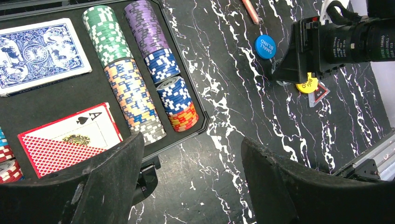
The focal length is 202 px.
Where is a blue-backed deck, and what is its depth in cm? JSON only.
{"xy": [37, 53], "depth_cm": 21.5}
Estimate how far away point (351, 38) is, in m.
0.274
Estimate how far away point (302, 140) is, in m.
0.429
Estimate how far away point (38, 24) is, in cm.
21.9
